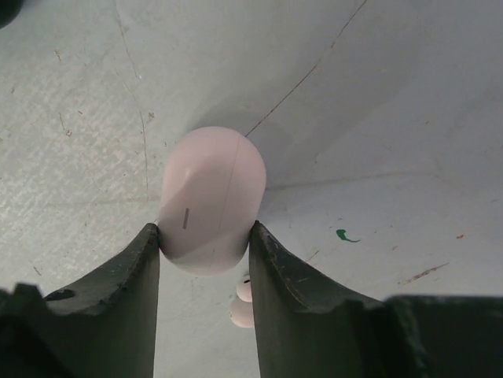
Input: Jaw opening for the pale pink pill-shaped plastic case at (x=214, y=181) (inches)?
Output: 1.5
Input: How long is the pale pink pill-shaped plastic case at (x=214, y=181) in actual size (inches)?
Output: 2.4
